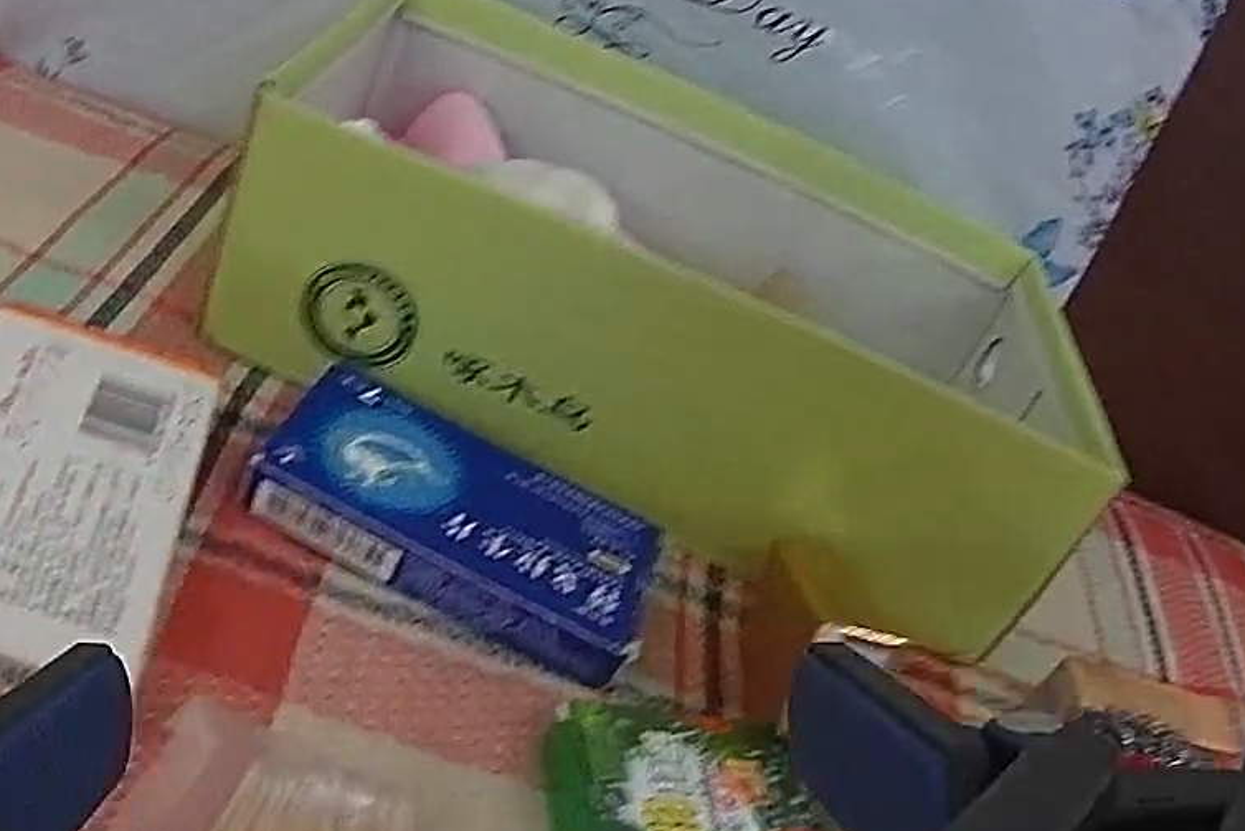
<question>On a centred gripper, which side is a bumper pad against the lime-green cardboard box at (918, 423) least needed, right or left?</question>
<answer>left</answer>
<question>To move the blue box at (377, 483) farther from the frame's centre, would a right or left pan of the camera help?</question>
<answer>right</answer>
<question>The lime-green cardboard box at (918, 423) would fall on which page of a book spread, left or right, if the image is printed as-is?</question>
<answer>right</answer>
